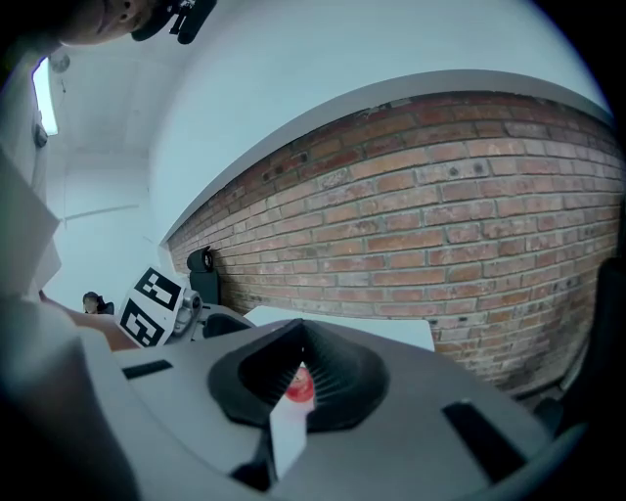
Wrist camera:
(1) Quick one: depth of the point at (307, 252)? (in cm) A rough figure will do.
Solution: Close to 55 centimetres.
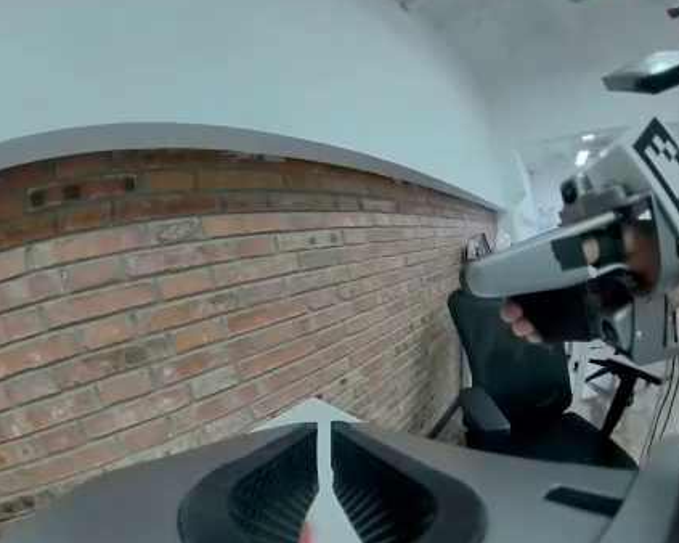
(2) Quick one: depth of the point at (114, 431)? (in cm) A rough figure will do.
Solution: Close to 30 centimetres.
